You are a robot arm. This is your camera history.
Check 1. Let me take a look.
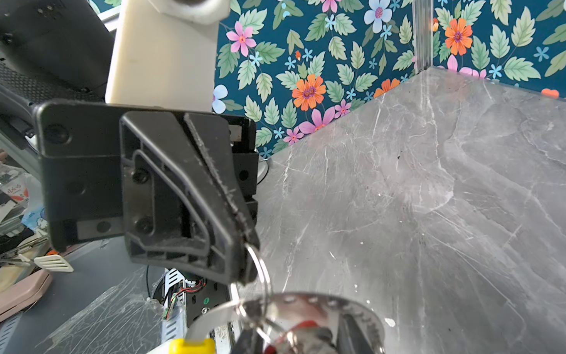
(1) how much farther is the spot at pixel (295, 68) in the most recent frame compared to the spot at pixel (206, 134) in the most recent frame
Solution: roughly 58.9cm
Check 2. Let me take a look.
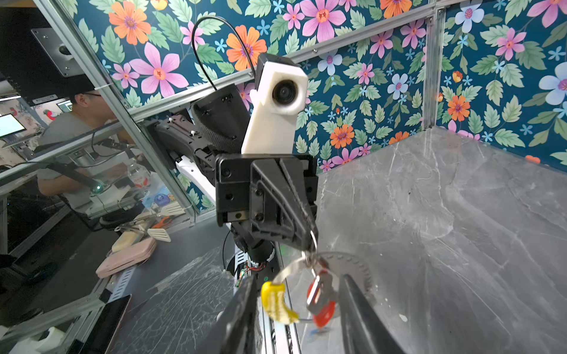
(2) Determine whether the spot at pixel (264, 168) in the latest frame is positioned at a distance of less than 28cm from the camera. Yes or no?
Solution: yes
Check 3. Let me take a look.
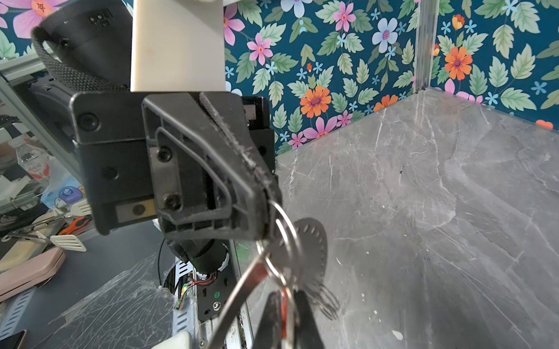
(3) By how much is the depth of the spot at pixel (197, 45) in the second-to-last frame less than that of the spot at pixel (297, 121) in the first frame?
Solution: 20.4cm
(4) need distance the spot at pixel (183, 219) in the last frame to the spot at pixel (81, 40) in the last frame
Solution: roughly 13.9cm
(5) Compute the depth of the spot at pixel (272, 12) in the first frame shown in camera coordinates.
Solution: roughly 63.0cm
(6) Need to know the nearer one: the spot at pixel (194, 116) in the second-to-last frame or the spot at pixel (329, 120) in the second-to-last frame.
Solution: the spot at pixel (194, 116) in the second-to-last frame
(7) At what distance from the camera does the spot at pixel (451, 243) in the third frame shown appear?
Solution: roughly 38.8cm
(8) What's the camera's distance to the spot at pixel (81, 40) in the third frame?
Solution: roughly 15.4cm
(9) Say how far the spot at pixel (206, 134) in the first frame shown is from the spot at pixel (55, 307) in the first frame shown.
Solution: roughly 68.9cm
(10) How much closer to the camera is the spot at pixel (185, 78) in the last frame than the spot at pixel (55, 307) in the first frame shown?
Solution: 44.2cm
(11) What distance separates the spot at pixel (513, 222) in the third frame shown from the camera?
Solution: roughly 38.3cm
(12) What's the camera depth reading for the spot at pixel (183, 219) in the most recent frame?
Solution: roughly 10.6cm
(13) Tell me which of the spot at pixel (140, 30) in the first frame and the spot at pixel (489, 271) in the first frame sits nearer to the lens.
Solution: the spot at pixel (140, 30) in the first frame
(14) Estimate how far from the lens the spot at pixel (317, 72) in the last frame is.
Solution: roughly 69.6cm
